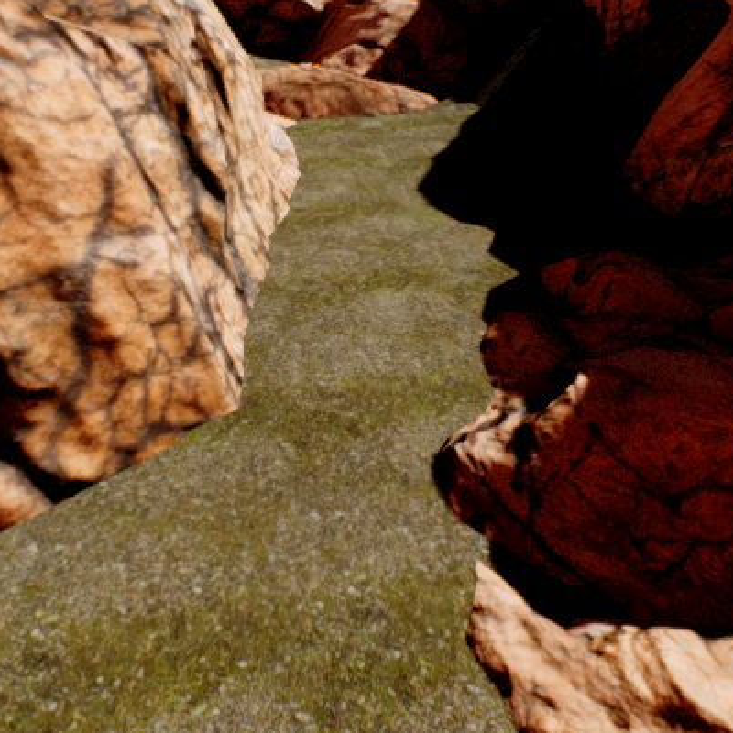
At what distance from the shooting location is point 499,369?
8711 millimetres

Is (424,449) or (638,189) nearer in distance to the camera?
(424,449)

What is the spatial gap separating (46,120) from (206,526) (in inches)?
202

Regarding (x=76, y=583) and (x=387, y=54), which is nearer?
(x=76, y=583)

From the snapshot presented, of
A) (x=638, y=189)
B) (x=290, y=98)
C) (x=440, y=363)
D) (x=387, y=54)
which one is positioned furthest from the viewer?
(x=387, y=54)

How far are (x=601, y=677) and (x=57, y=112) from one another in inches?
325

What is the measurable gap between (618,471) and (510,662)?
2.26 metres

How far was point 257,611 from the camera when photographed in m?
5.97

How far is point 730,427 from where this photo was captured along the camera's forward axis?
249 inches

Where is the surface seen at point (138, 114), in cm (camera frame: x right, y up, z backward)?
(-321, 356, -782)

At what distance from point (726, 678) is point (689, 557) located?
1160 millimetres

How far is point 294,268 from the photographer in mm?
10926

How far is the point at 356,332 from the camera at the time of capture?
369 inches

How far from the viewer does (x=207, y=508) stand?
6.86 m

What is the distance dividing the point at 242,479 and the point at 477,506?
9.06ft

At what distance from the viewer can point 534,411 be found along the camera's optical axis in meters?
7.45

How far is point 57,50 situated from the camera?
267 inches

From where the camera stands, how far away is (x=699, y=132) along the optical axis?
11.2 metres

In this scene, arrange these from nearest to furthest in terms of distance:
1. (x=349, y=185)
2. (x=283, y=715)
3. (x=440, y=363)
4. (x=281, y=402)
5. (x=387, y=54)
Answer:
(x=283, y=715) < (x=281, y=402) < (x=440, y=363) < (x=349, y=185) < (x=387, y=54)

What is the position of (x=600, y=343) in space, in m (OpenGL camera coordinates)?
(3.45, 0.38, -8.79)

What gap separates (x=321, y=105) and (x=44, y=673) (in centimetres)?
1716

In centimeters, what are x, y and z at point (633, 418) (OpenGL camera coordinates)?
(288, -53, -653)

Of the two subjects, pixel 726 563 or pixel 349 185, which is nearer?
pixel 726 563
